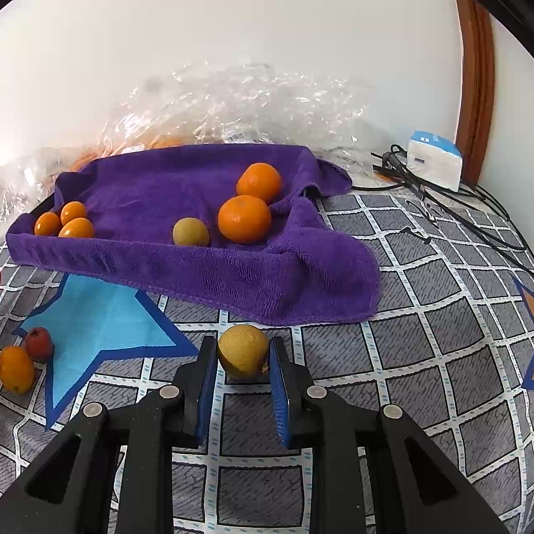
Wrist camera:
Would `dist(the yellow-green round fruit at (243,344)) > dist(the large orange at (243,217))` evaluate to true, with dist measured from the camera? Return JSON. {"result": "no"}
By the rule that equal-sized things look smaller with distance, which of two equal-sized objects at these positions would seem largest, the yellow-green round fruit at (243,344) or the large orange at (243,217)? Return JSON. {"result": "the yellow-green round fruit"}
